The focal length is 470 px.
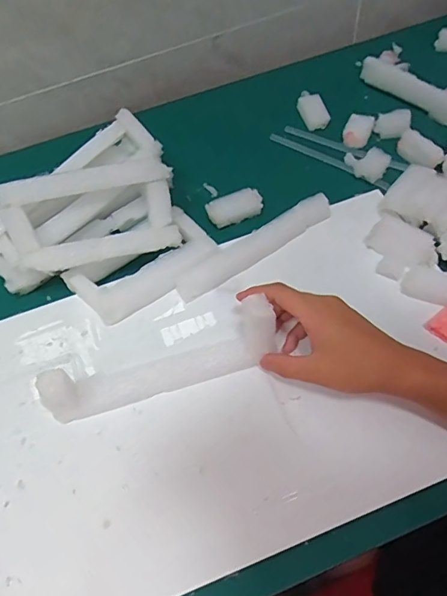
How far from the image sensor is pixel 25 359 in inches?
18.22

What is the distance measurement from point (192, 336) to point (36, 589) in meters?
0.25

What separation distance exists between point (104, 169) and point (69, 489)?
29.7 cm

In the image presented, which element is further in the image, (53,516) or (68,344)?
(68,344)

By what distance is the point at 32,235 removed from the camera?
17.98 inches

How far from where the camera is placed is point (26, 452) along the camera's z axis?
0.42 meters

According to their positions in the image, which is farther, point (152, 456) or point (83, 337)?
point (83, 337)

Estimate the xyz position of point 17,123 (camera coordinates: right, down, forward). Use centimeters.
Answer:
(-27.3, -23.1, 62.2)

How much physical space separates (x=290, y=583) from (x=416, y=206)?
0.37m

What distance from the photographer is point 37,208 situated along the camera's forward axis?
17.73 inches

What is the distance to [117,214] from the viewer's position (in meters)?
0.52

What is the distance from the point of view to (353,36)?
74.0 cm

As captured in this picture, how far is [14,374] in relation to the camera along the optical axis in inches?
18.00

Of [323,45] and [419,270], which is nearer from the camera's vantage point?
[419,270]

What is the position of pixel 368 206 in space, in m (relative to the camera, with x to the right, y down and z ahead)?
(0.162, -0.101, 0.523)

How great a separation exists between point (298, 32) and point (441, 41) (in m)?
0.20

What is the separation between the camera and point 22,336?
475 millimetres

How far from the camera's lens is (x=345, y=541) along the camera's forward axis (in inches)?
14.53

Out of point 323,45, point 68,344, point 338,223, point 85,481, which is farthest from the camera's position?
point 323,45

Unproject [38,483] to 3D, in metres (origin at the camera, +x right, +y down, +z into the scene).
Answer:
(-0.159, 0.160, 0.405)

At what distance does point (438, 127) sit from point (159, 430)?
1.635 feet

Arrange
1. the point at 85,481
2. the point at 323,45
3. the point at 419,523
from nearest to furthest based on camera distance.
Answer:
the point at 419,523
the point at 85,481
the point at 323,45

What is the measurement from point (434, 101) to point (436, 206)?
7.75 inches
